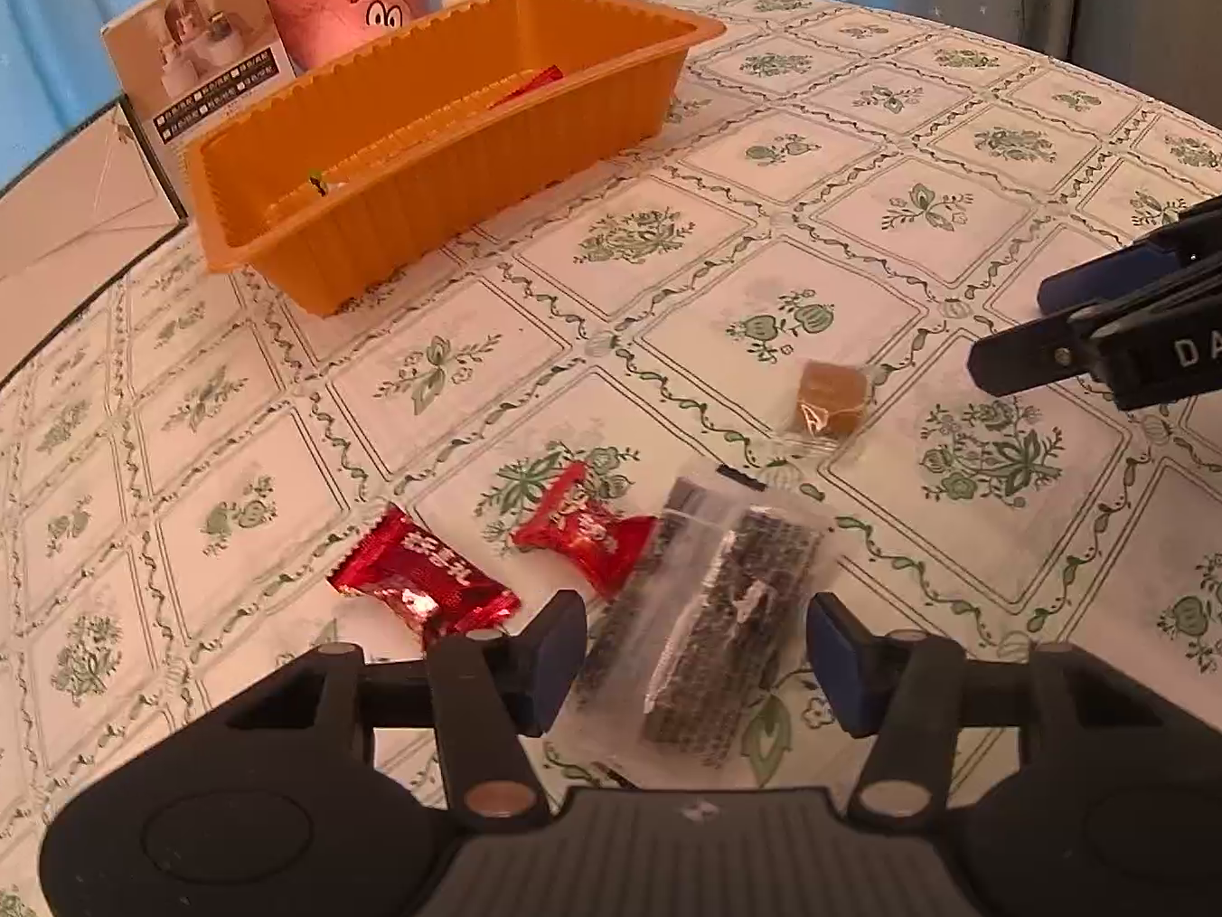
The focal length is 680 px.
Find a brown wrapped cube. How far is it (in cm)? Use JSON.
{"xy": [829, 403], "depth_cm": 20.3}
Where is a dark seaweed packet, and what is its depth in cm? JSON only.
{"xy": [716, 646], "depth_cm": 15.1}
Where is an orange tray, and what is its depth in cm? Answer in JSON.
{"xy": [290, 168], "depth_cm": 35.3}
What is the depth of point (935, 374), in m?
0.222
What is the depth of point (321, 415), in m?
0.243
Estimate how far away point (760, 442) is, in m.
0.212
